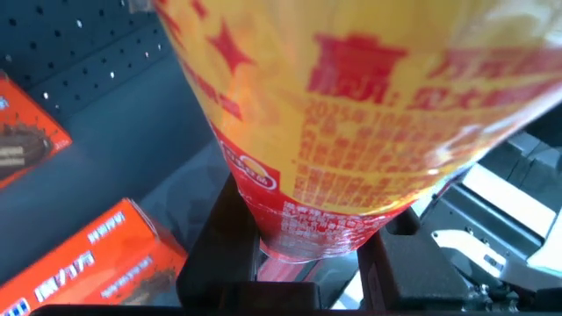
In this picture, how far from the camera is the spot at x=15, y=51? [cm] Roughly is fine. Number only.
27

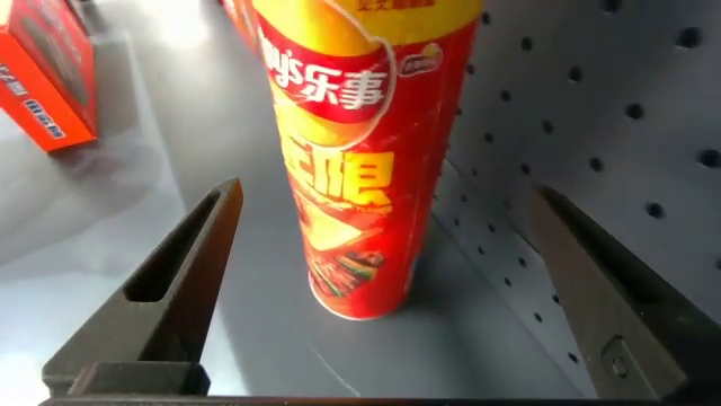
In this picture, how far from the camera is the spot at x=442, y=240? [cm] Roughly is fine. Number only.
27

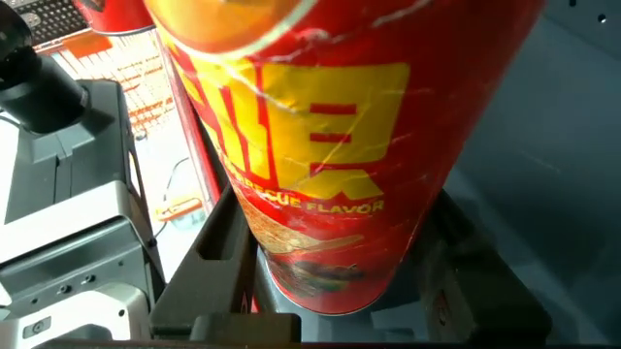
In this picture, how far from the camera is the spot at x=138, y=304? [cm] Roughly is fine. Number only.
29

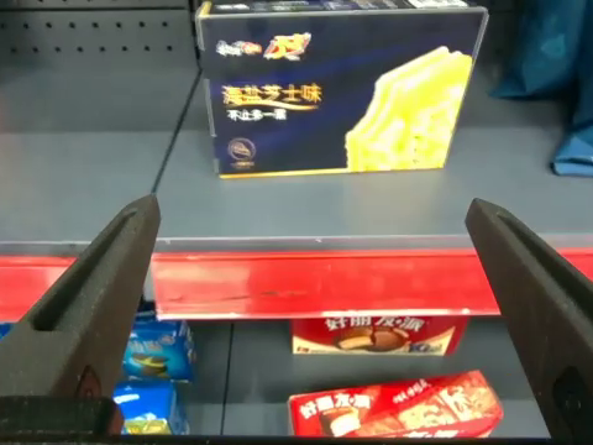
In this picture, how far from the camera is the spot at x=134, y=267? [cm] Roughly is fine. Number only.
10

